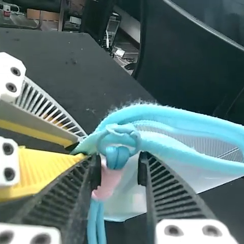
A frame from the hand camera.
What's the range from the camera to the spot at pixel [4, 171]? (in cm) 10.1 cm
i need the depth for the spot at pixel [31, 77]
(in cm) 44.6 cm
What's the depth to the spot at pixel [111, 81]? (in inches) 21.0 in
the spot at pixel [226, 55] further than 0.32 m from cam Yes
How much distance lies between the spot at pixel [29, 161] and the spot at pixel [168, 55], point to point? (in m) 0.676 m
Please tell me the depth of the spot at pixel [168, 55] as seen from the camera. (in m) 0.726 m
